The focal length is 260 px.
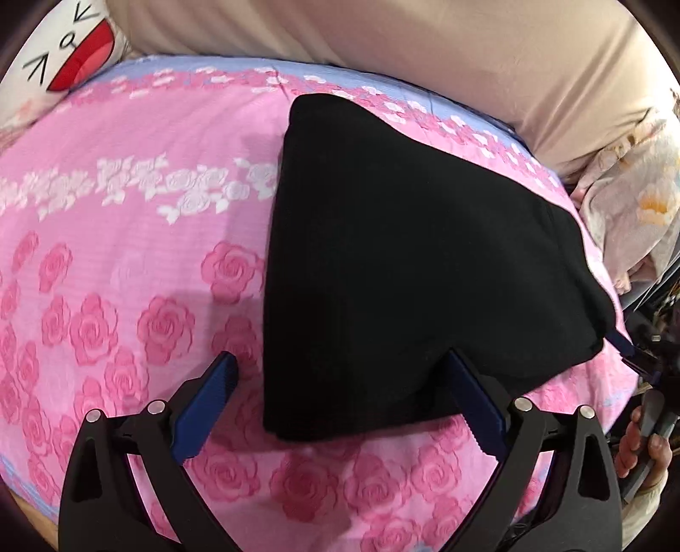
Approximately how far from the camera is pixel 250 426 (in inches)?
3.97

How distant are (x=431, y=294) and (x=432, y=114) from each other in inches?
16.97

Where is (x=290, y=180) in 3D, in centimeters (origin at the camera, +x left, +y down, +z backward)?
(3.1, -6.2, -15.9)

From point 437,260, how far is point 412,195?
0.150 ft

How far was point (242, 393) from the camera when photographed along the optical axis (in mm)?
108

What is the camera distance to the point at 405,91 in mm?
415

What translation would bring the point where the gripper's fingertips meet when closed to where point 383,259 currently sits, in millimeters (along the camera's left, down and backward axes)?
(-24, -44, -7)

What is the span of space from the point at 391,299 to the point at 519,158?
60.3cm

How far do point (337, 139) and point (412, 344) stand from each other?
0.473 feet

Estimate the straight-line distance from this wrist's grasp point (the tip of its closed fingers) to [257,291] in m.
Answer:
0.052

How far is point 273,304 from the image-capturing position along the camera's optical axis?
0.125 m

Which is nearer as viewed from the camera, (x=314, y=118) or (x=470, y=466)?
(x=470, y=466)

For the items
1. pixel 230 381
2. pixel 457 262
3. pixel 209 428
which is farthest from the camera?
pixel 457 262

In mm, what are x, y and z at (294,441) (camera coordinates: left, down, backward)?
(20, 74, -100)

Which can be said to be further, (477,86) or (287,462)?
(477,86)

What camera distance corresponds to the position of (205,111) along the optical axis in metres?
0.218

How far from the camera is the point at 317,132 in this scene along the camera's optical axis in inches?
6.82

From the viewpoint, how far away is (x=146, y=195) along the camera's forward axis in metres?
0.145

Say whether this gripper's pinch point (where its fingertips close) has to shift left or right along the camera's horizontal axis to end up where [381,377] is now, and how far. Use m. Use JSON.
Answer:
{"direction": "right", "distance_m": 0.020}

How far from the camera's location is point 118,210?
0.133 metres

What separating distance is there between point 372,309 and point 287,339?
42 millimetres

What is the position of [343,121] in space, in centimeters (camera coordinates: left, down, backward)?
(-0.4, -12.1, -17.9)

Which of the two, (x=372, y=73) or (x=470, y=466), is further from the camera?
(x=372, y=73)

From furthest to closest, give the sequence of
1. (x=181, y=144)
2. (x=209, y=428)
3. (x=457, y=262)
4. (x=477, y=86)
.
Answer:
(x=477, y=86), (x=181, y=144), (x=457, y=262), (x=209, y=428)

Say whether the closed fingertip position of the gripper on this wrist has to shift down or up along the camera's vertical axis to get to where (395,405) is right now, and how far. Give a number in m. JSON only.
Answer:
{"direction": "down", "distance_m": 0.024}

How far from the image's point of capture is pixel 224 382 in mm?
97

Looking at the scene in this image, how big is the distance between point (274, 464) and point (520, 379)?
152mm
